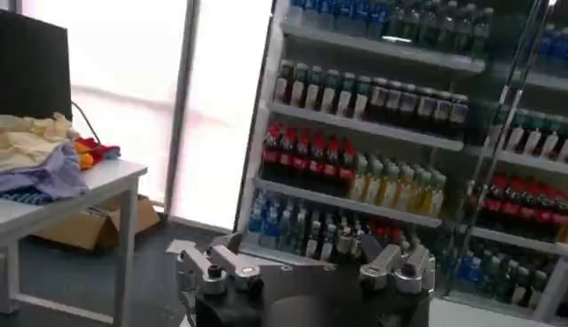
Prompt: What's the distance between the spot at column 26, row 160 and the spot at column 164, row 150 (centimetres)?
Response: About 144.4 cm, straight-line.

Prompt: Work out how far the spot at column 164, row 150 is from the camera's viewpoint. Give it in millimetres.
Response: It's about 2101 mm away.

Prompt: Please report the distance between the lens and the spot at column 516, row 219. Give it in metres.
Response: 1.342 m or so.

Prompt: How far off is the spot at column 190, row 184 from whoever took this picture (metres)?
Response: Depth: 2.128 m.

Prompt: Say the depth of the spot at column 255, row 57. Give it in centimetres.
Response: I'd estimate 190.7 cm.

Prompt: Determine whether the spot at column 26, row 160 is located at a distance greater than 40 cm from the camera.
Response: Yes

